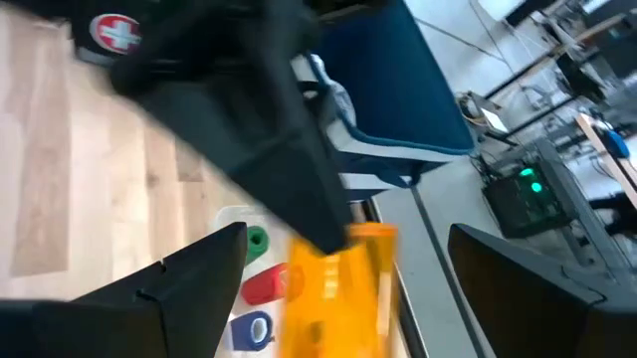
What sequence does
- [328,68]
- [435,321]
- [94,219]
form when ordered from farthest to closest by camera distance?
1. [435,321]
2. [328,68]
3. [94,219]

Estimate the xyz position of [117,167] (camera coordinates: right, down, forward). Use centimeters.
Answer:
(-28.4, -1.9, 45.1)

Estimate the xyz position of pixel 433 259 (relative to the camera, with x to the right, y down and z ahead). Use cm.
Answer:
(73.2, 50.2, 205.4)

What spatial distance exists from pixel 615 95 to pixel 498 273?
370.8cm

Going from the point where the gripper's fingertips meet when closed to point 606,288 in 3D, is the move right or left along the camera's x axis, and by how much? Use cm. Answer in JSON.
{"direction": "right", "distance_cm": 4.6}

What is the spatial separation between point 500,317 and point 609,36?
367.7 cm

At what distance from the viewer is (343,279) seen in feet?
0.317

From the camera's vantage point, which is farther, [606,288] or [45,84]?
[45,84]

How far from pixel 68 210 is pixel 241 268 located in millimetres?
412

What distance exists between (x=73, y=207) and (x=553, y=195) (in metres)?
2.861

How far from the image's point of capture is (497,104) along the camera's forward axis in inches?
141.91

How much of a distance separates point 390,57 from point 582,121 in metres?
2.622

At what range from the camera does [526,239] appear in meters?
2.711

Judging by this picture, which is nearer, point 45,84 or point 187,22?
point 187,22

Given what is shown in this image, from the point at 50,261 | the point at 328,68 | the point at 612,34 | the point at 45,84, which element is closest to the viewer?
the point at 50,261

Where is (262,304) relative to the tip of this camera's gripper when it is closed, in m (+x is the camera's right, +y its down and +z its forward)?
(-0.093, 0.163, 0.359)

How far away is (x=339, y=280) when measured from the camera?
97 millimetres

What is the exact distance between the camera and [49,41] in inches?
18.94

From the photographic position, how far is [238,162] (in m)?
0.084

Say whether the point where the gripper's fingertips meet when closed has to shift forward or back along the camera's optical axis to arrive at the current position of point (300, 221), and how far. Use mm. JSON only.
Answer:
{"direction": "back", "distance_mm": 23}

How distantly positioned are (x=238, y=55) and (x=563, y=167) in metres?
3.119

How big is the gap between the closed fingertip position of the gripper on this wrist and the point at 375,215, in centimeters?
56.1

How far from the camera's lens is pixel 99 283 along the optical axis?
376mm

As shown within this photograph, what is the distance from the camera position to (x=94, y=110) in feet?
1.540

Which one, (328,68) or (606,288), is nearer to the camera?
(606,288)

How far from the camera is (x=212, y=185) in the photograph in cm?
51.6

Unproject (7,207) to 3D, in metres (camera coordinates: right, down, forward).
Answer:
(-0.357, 0.031, 0.366)
